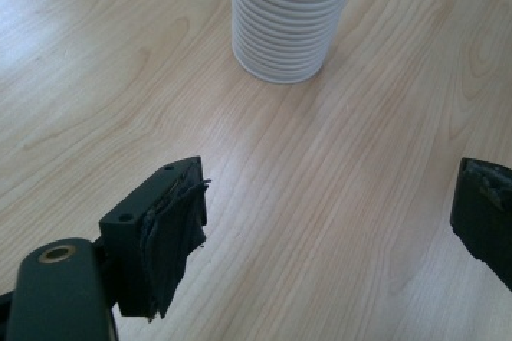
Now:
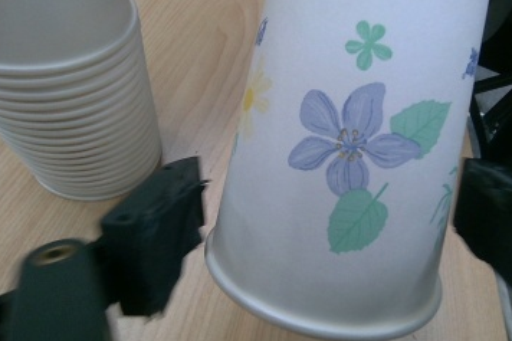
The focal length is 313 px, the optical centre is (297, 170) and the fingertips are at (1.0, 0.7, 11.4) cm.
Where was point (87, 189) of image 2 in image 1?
[269, 71]
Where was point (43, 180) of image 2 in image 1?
[240, 56]
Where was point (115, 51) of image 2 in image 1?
out of view
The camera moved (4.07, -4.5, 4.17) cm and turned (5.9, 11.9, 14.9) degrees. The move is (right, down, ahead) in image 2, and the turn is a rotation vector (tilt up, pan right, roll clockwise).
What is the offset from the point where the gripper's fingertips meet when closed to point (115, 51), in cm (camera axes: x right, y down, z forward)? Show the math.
Same point in image 1: out of view, so can't triangulate
Depth by eye ≈ 12.4 cm
Right of the camera = (x − centre x) × depth / focal length = (115 − 297) × 12.4 / 313 = -7.2 cm
Down from the camera = (y − centre y) × depth / focal length = (51 − 170) × 12.4 / 313 = -4.7 cm
From the fingertips = (right, down, depth) − fingertips = (-7.2, -4.7, 12.4) − (1.0, 0.7, 11.4) = (-8.2, -5.4, 1.0) cm
Is that point where the fingertips would close? no
